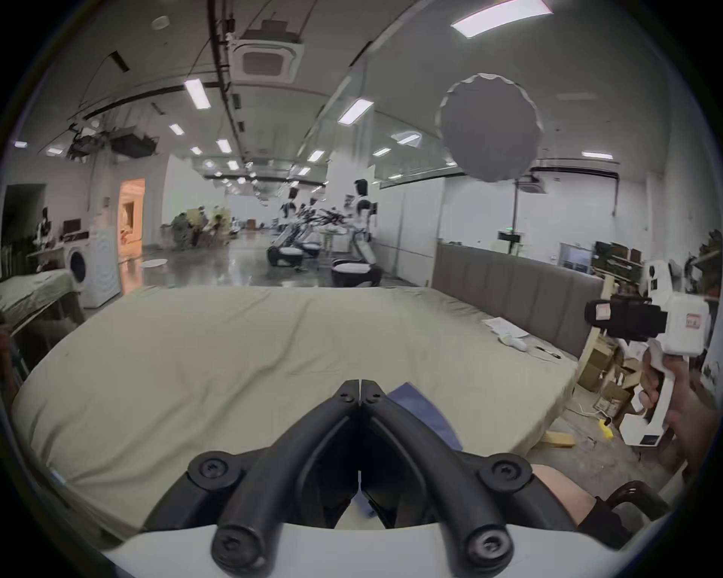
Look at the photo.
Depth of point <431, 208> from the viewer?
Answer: From the viewpoint of this photo, point <431, 208> is 318.2 cm away.
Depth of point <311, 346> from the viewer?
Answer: From the viewpoint of this photo, point <311, 346> is 62.9 cm away.
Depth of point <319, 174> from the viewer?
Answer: From the viewpoint of this photo, point <319, 174> is 818.6 cm away.
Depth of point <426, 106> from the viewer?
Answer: From the viewpoint of this photo, point <426, 106> is 495.0 cm away.
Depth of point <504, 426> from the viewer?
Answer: From the viewpoint of this photo, point <504, 426> is 33.2 cm away.
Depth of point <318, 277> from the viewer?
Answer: From the viewpoint of this photo, point <318, 277> is 386.7 cm away.
